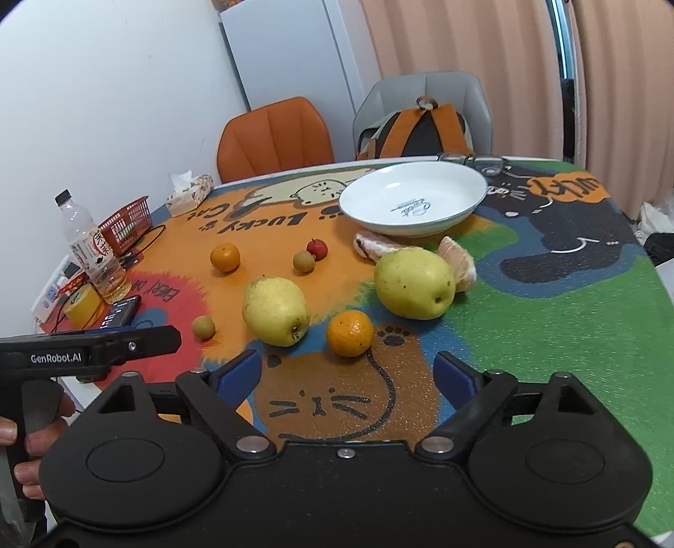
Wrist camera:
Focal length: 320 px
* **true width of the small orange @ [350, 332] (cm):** 4.0
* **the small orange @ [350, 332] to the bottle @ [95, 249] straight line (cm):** 46.8
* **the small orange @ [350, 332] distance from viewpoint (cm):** 24.9
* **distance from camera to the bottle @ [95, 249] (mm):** 408
